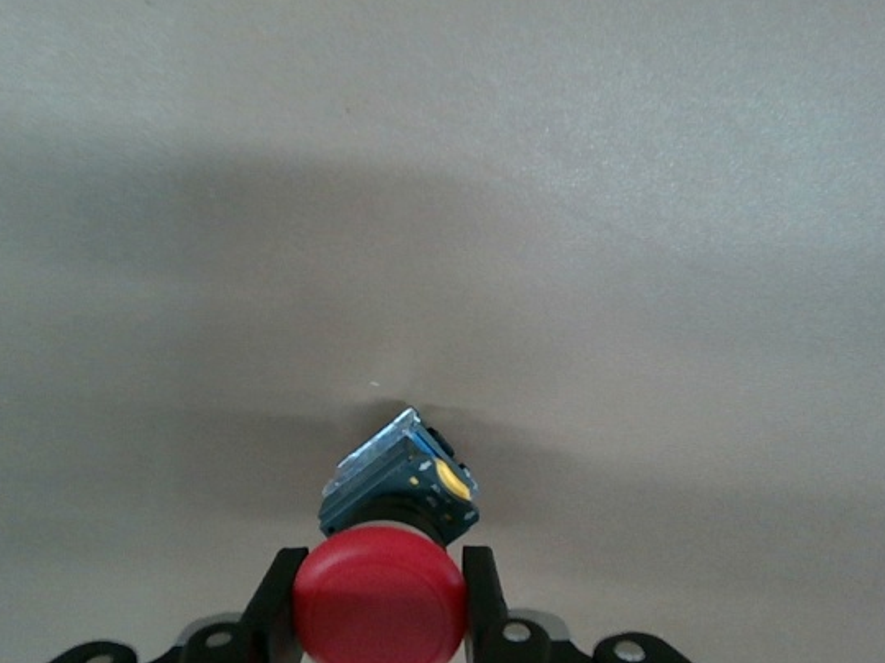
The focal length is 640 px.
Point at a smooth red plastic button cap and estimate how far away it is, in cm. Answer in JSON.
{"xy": [378, 591], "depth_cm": 13.1}
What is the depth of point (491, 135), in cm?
18.5
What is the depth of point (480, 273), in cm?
19.6
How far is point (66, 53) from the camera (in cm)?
18.1
